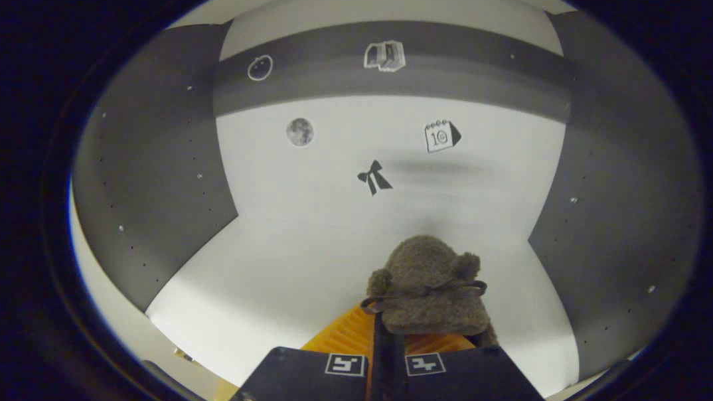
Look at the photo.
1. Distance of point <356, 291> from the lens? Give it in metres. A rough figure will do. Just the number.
0.20
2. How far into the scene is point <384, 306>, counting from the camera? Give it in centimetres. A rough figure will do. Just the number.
11
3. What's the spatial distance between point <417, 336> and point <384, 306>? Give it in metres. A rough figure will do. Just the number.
0.03
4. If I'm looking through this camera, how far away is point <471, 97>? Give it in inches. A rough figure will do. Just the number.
7
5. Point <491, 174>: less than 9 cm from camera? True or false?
False.
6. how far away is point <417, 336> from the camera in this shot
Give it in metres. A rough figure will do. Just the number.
0.08
